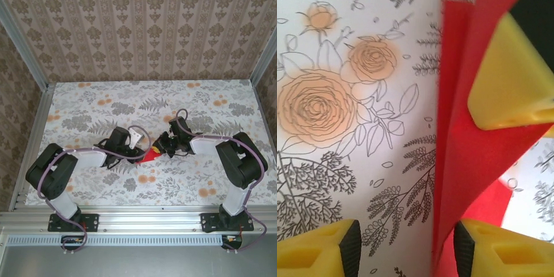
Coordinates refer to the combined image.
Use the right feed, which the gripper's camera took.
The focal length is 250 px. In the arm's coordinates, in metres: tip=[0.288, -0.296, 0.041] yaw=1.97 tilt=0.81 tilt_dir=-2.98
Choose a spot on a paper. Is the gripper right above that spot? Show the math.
Paper: at (470, 152)
Going straight down, the gripper lands at: (394, 228)
Error right in the image ≈ 0.027 m
Error up in the image ≈ 0.031 m
Image right, in the arm's axes = (cos(yaw), sin(yaw)) = (cos(1.97), sin(1.97)) = (-0.389, 0.921)
Image up, in the arm's axes = (-sin(yaw), cos(yaw)) = (-0.921, -0.389)
Move = error right * image right + error up * image up = 0.027 * (-0.389, 0.921) + 0.031 * (-0.921, -0.389) = (-0.039, 0.013) m
Goal = tip + move = (0.288, -0.296) + (-0.039, 0.013) = (0.249, -0.283) m
Length of the move = sqrt((-0.039)^2 + 0.013^2) = 0.041 m
Lined up (within 0.02 m)? 0.041 >= 0.02, so no
